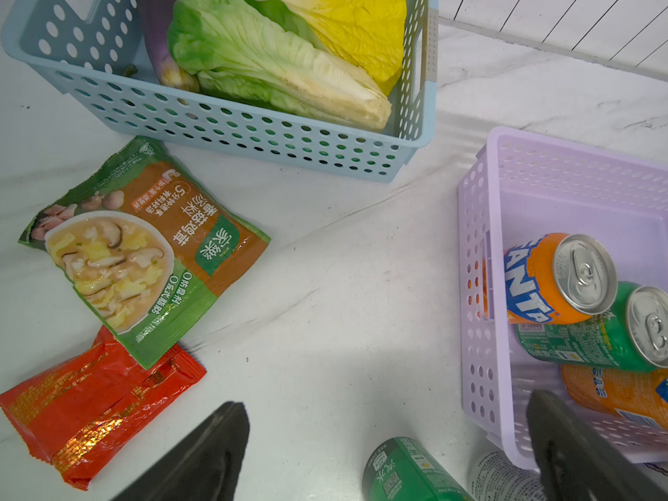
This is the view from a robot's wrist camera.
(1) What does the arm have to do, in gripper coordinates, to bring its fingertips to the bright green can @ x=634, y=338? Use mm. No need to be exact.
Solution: right: 184 mm, down: 51 mm, forward: 88 mm
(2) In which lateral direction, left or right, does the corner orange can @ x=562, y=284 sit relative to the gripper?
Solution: right
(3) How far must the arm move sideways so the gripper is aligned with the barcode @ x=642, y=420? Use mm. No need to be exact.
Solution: right: 220 mm
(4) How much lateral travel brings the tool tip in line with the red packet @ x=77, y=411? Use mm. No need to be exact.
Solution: left: 198 mm
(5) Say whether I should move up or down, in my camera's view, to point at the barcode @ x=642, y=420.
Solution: down
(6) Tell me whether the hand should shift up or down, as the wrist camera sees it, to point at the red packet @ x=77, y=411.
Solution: down
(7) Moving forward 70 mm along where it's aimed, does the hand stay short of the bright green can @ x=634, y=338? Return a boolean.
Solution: true
